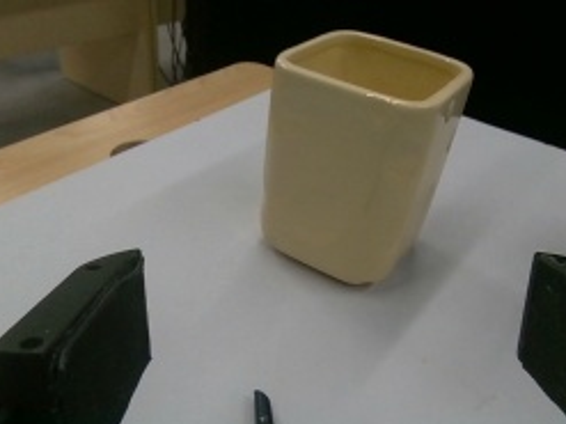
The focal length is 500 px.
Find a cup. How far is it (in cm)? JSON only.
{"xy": [370, 92], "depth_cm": 21.2}
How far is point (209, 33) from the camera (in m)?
1.216
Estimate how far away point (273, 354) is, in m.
0.243
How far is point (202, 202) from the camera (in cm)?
33.1
